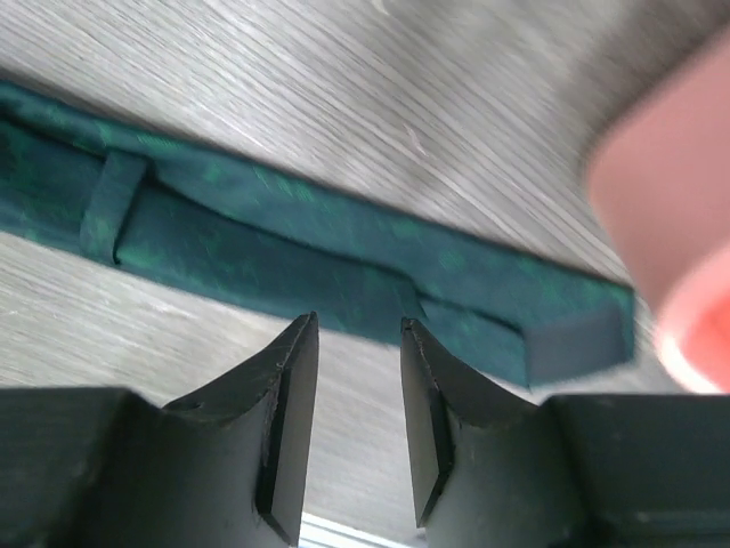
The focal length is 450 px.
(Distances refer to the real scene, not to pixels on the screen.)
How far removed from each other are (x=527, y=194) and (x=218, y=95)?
12.3 centimetres

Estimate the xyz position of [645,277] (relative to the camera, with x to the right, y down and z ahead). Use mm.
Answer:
(75, 1, 119)

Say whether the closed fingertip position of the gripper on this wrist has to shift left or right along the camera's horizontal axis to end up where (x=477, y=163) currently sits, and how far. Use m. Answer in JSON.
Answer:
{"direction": "right", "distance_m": 0.045}

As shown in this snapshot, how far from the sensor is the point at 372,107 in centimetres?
15.8

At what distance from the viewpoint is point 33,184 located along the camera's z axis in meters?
0.156

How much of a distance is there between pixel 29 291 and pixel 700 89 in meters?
0.282

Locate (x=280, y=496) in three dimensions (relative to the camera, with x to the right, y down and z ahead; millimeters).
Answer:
(-15, 40, 79)

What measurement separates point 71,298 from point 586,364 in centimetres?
26.8

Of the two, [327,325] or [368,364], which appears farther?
[368,364]

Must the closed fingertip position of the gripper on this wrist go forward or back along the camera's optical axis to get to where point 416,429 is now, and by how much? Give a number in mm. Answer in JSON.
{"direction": "back", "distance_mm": 55}

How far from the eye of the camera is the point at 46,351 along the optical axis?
0.789 ft

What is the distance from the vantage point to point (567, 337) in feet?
0.751

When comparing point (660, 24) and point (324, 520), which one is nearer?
point (660, 24)

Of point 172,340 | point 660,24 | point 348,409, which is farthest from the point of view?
point 348,409

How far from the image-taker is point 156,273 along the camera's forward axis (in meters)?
0.174

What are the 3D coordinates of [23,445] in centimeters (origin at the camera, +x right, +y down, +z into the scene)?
(-2.5, 1.2, 3.2)

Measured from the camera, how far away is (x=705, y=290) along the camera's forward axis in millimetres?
101

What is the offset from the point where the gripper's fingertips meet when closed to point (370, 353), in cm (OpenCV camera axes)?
(0.5, 2.5, 9.0)

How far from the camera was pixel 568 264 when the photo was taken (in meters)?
0.201

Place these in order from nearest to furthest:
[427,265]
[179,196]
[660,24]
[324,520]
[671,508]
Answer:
1. [671,508]
2. [660,24]
3. [179,196]
4. [427,265]
5. [324,520]

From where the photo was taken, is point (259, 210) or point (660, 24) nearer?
point (660, 24)

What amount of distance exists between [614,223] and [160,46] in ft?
0.520

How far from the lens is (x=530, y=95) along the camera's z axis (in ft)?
0.507

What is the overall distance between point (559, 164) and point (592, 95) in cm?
2.7

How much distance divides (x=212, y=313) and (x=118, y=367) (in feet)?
0.248

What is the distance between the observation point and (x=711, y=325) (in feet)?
0.367

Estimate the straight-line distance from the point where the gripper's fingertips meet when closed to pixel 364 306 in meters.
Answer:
0.051
